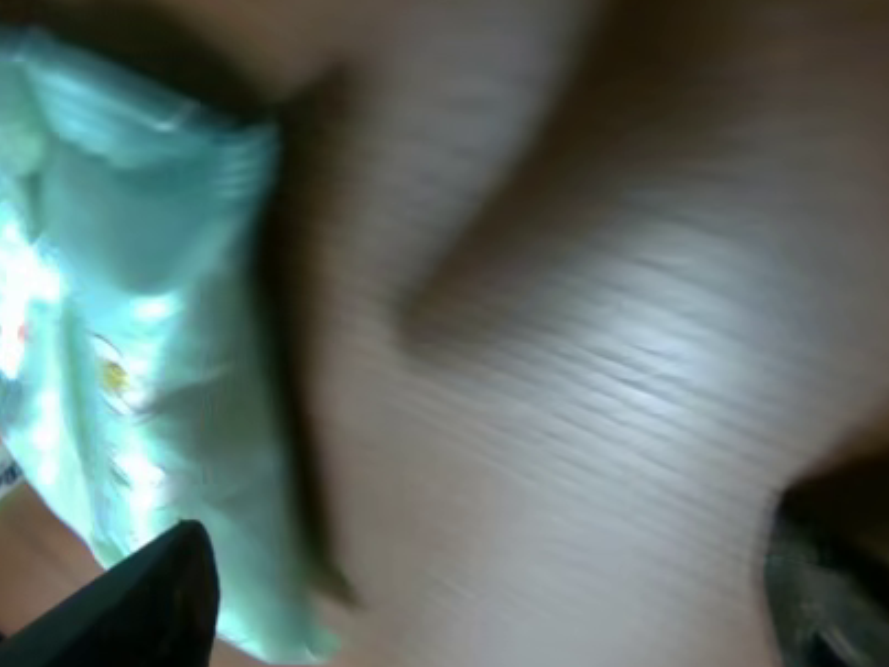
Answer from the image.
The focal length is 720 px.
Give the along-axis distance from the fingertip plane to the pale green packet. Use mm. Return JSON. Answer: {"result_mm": 20}
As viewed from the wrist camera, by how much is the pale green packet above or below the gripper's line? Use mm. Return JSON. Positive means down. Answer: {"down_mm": -47}
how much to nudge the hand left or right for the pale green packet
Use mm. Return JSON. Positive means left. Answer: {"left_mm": 55}
